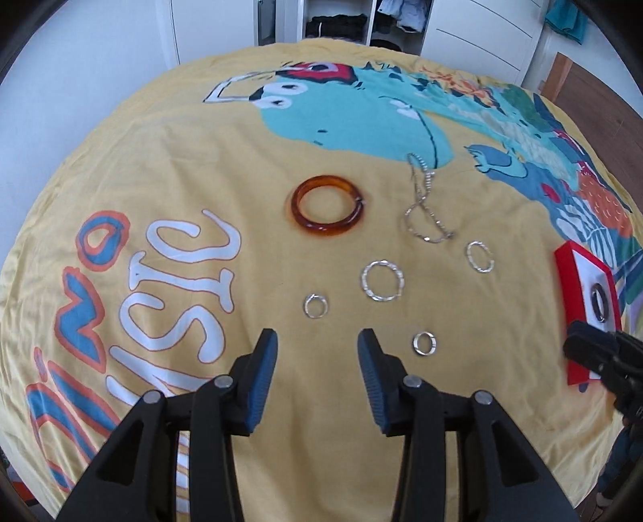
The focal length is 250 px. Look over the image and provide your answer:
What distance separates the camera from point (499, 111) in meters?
0.497

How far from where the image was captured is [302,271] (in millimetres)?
216

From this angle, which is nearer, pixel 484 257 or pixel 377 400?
pixel 377 400

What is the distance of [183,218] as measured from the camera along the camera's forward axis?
22.3 cm

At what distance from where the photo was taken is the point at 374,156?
290 mm

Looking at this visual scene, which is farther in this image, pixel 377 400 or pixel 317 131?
pixel 317 131

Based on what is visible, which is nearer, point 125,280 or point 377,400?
point 377,400

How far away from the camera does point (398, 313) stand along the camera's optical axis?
0.203 m

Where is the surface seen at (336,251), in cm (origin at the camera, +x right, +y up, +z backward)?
(1.7, 1.8, -22.8)

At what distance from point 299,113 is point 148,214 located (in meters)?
0.274

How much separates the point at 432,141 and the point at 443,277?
9.95 inches

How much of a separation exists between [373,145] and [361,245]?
0.555ft

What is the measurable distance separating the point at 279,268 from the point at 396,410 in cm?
16.5

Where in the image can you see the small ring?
[316,306]

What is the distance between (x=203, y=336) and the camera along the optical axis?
17.3 cm

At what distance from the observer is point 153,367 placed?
15.3cm

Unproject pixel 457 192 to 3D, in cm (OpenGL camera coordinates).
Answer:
(18.5, 10.4, -27.7)

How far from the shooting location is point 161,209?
22.8cm
